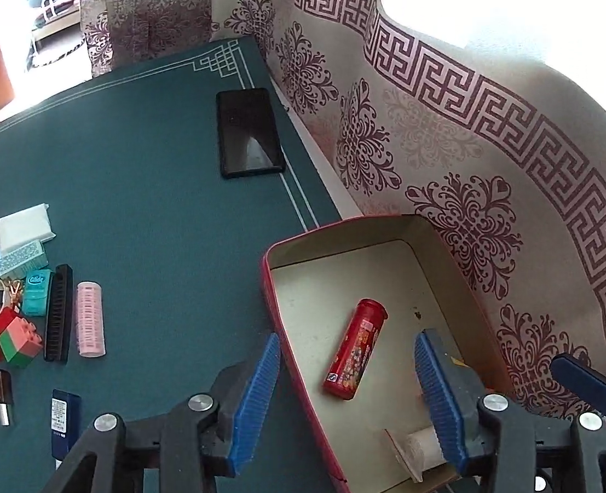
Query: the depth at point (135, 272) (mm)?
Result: About 314 millimeters.
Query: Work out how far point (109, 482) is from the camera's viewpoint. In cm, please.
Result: About 4.9 centimeters.
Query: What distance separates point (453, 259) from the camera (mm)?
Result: About 301 millimeters.
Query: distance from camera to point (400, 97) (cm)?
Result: About 24.9 centimeters.
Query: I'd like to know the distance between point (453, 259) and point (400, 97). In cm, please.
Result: About 16.0 centimeters.
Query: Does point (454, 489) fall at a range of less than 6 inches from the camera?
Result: No.
